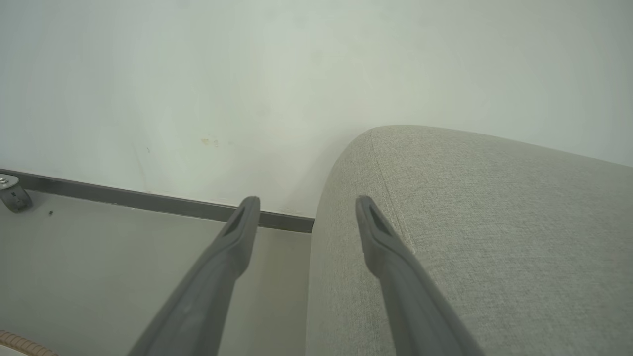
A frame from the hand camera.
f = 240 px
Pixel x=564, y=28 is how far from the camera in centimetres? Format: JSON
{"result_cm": 31.4}
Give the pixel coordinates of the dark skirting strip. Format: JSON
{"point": [148, 200]}
